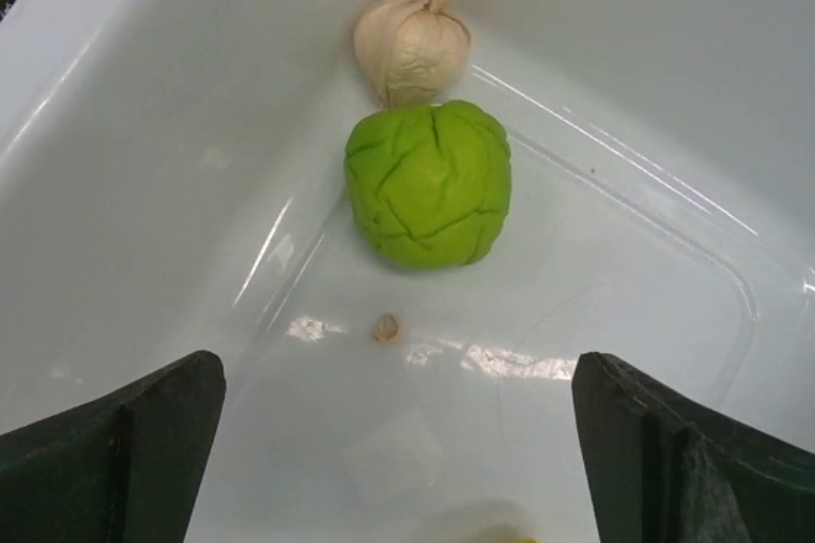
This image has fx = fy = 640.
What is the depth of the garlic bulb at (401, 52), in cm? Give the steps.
True size ≈ 4.8 cm
Endpoints: (360, 74), (462, 22)
Apparent size = √((462 − 360)² + (74 − 22)²) = 114 px
Depth = focal length × true size ÷ apparent size = 640 × 4.8 ÷ 114 = 26.9 cm
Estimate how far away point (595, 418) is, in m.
0.131
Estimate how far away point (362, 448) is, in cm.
27.9
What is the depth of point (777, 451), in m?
0.085
